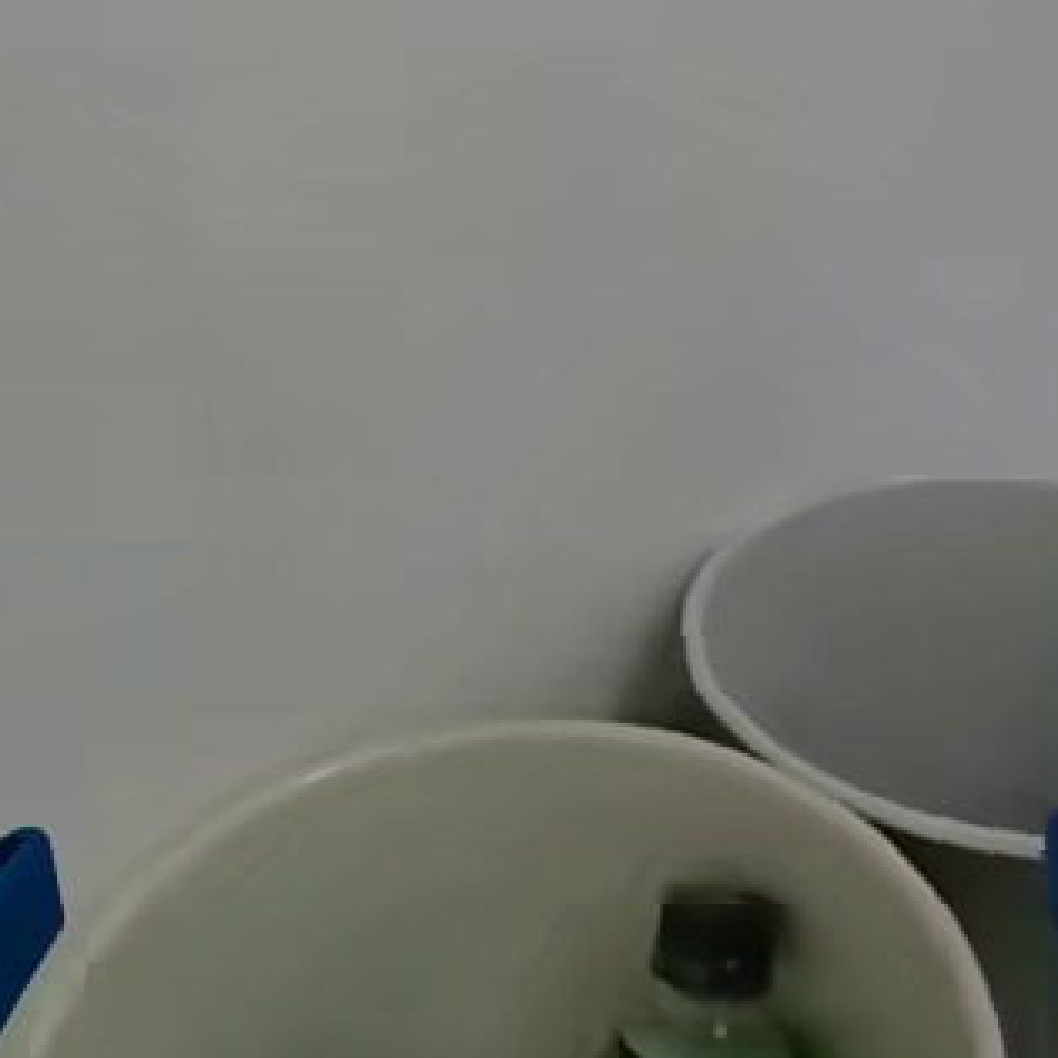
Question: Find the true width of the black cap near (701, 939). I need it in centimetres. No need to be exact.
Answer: Probably around 3 centimetres.

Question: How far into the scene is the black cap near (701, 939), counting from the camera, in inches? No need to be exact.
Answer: Looks like 13 inches.

